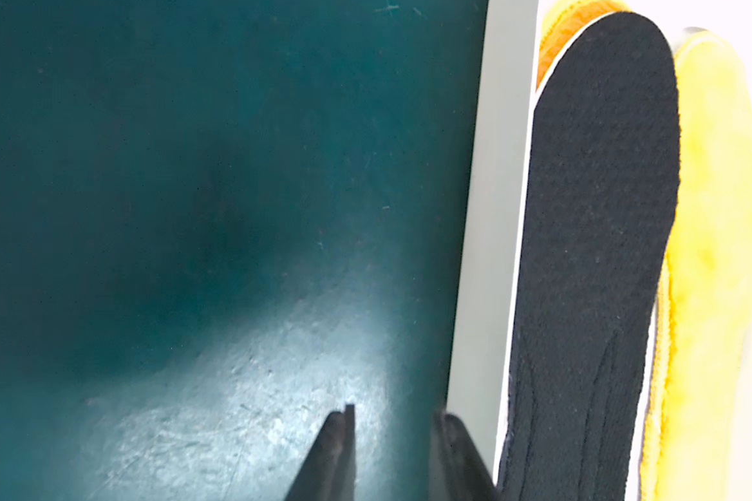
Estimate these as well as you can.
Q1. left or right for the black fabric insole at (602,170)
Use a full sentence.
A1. With the gripper as reference, the black fabric insole at (602,170) sits to the right.

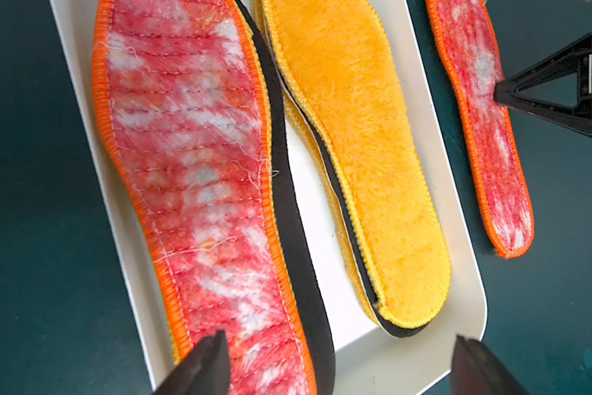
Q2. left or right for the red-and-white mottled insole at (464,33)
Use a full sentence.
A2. With the gripper as reference, the red-and-white mottled insole at (464,33) sits to the right.

